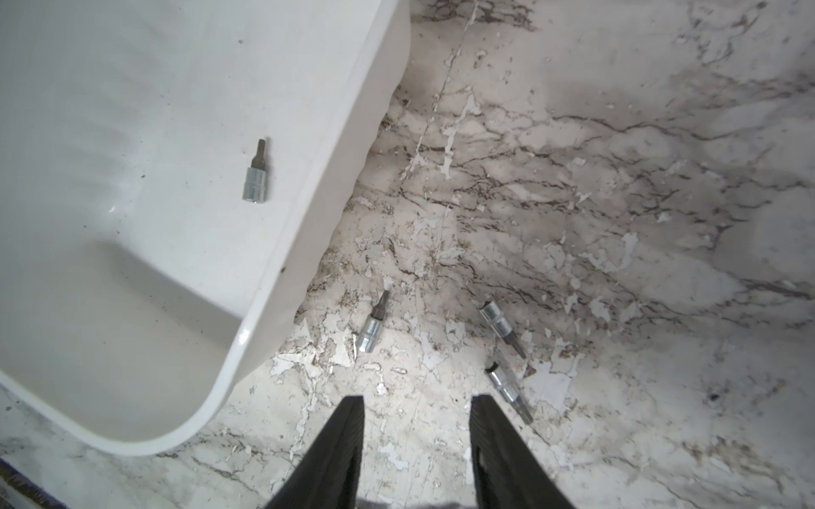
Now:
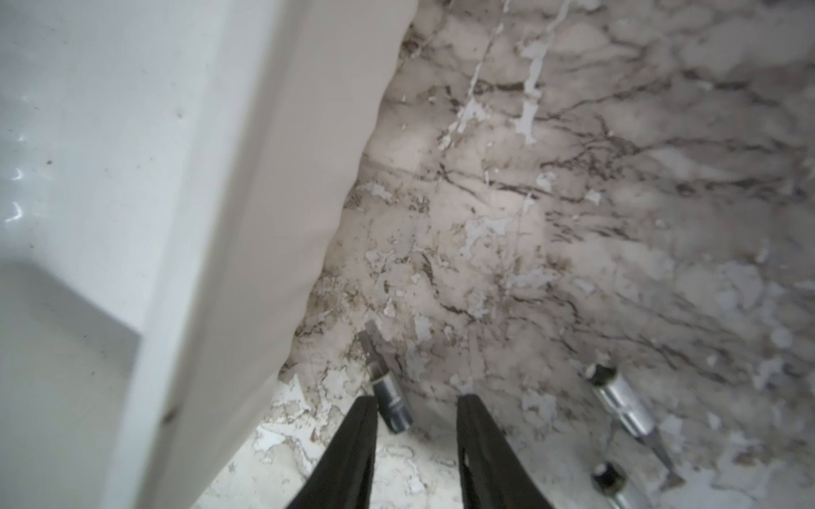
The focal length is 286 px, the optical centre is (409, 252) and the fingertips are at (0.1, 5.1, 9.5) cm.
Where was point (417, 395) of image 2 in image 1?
[384, 327]
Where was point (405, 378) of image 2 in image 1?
[375, 317]
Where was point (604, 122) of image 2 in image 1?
[485, 170]
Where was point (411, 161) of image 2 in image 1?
[383, 185]
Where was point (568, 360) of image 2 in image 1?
[471, 300]
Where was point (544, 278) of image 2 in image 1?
[457, 253]
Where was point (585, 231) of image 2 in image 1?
[477, 226]
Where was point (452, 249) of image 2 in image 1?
[406, 236]
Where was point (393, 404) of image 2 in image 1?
[371, 332]
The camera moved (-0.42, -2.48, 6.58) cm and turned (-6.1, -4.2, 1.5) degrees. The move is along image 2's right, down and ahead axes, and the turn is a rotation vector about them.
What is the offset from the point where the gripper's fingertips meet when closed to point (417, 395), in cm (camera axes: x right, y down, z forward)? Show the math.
In image 1: (384, 327)
Lens distortion: small
With the camera's turn undone = (384, 327) rotated by (6.1, 4.2, -1.5) degrees = (407, 295)
Shift in y = 295 − 395 = -100 px
Pixels from centre = 295 − 252 = 43 px
Depth = (focal length × move down − pixels from centre × move ahead) / shift = (286 × (-2.48) − 43 × 6.58) / (-100) = (-709.28 − 282.94) / (-100) = -992.22 / (-100) = 9.9 cm
Right of the camera ≈ 0.3 cm
Down from the camera ≈ 4.6 cm
From the fingertips = (right, down, depth) − fingertips = (0.3, 4.6, 9.9) − (0.1, 5.1, 9.5) = (0.2, -0.5, 0.4) cm
Would closing now pinch that exact spot? maybe
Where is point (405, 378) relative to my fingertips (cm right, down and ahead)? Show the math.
In image 1: (375, 317)
Lens distortion: small
With the camera's turn undone = (375, 317) rotated by (6.1, 4.2, -1.5) degrees = (398, 286)
Shift in y = 286 − 378 = -92 px
Pixels from centre = 286 − 252 = 34 px
Depth = (focal length × move down − pixels from centre × move ahead) / shift = (286 × (-2.48) − 34 × 6.58) / (-92) = (-709.28 − 223.72) / (-92) = -933 / (-92) = 10.1 cm
Right of the camera ≈ -0.1 cm
Down from the camera ≈ 4.2 cm
From the fingertips = (right, down, depth) − fingertips = (-0.1, 4.2, 10.1) − (0.1, 5.1, 9.5) = (-0.2, -0.9, 0.6) cm
Would closing now pinch that exact spot? maybe
